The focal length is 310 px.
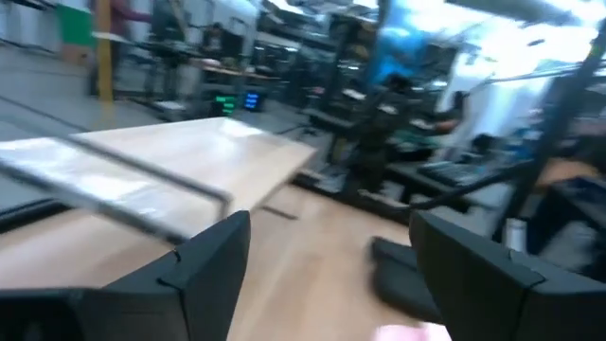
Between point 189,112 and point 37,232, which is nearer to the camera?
point 37,232

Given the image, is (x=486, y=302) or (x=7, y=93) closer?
(x=486, y=302)

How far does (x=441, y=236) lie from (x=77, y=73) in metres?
6.46

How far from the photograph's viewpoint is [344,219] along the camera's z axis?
68.6 centimetres

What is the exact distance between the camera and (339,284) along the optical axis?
446 mm

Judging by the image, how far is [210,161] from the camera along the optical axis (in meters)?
0.35

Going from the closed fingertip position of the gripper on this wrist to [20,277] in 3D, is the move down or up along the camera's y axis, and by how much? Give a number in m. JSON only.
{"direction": "down", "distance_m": 0.084}

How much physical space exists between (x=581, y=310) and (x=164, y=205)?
22.9cm

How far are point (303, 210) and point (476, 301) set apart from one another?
600mm

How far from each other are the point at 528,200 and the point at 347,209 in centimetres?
41.6

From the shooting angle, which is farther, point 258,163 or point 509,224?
point 509,224

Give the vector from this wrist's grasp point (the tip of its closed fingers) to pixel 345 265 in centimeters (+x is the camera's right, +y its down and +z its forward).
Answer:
(5.5, 13.2, 39.3)

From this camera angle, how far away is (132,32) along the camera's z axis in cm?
432.5

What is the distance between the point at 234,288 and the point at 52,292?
0.190ft

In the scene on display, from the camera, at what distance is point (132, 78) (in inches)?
181.93

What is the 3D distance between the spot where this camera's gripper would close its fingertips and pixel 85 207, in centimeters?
19.3

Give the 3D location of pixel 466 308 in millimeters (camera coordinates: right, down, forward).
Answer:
(41, 34, 77)

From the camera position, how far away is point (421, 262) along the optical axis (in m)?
0.10

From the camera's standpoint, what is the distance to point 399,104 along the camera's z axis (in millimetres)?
607

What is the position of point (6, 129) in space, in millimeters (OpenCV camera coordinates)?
(-2495, -369, 2529)

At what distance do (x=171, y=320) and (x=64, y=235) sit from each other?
0.43 meters

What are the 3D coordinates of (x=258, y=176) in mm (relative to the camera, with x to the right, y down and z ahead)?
(-53, 4, 352)

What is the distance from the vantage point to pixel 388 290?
423 millimetres

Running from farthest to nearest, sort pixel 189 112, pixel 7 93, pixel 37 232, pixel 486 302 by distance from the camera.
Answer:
pixel 189 112 > pixel 7 93 > pixel 37 232 > pixel 486 302

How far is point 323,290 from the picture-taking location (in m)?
0.42

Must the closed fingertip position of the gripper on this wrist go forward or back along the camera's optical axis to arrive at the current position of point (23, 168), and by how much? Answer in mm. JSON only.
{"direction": "forward", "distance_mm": 106}

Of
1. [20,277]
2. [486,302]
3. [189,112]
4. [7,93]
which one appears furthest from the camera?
[189,112]
